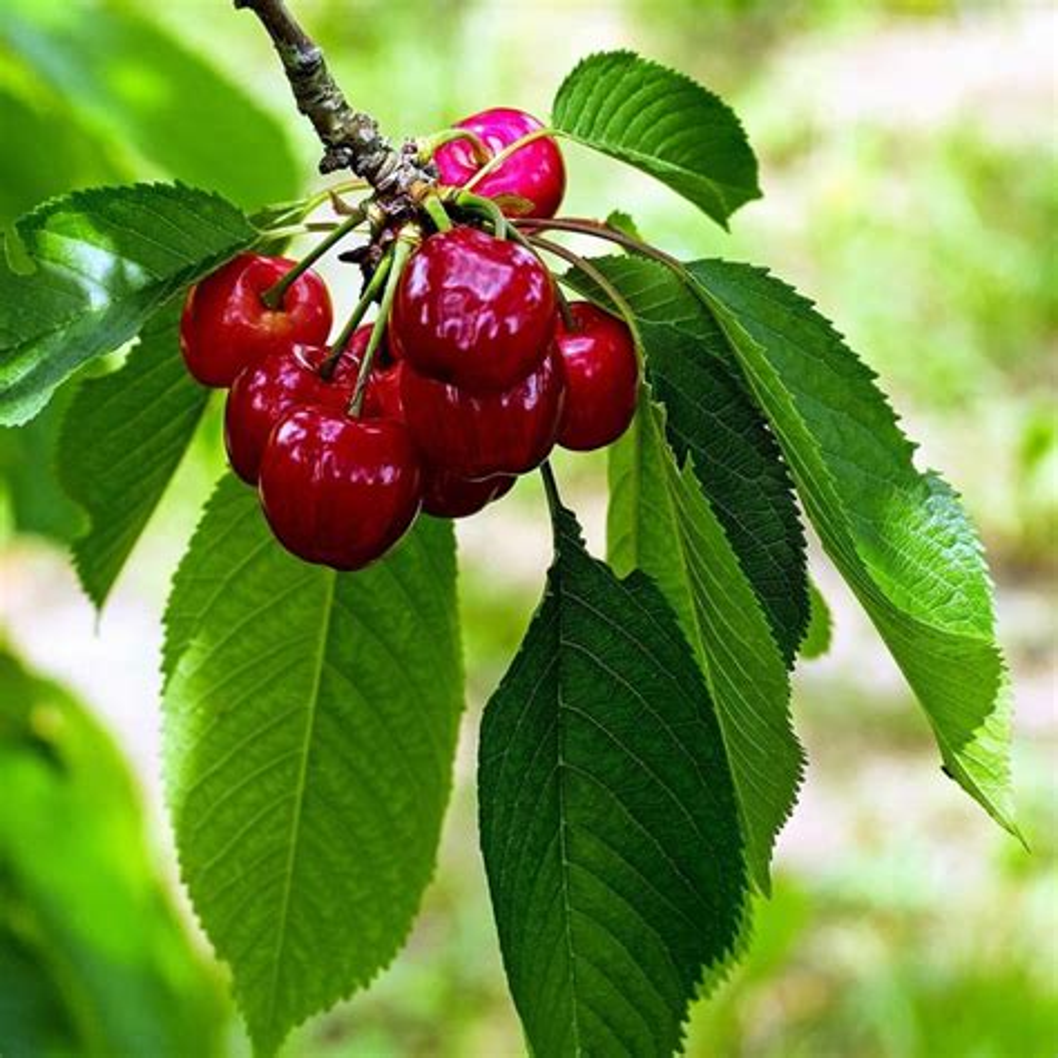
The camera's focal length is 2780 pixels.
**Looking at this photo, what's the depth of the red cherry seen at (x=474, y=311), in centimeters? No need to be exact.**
41cm.

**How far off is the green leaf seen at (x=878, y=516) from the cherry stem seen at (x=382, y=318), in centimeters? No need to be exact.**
9cm.

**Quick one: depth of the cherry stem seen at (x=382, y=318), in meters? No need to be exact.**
0.44m.

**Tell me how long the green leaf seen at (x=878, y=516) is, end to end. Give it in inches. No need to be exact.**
4in.

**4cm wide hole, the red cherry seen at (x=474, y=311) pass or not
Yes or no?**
Yes.

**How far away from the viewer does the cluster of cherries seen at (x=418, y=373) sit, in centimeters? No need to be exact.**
43cm.

